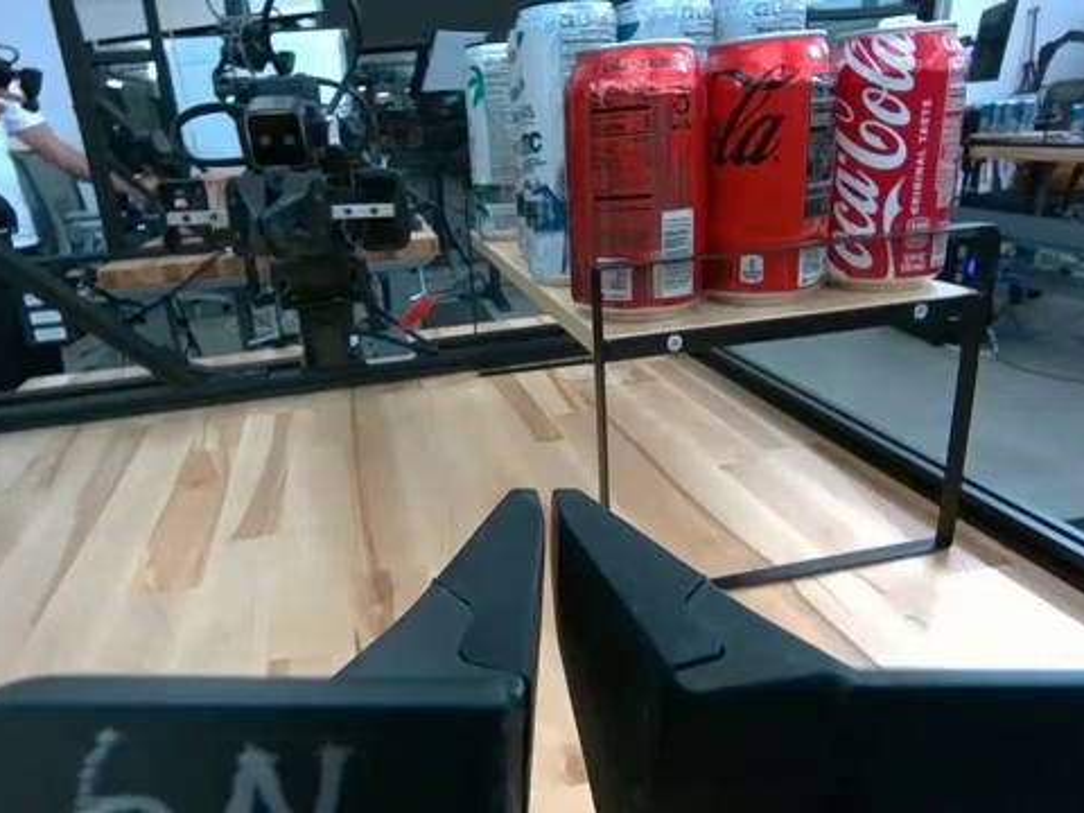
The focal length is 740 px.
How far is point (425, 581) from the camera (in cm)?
43.2
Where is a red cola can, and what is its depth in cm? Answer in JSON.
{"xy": [635, 100], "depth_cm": 33.3}
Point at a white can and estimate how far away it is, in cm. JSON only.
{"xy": [488, 71], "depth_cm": 58.1}
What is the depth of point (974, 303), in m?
0.38
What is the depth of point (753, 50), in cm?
34.5
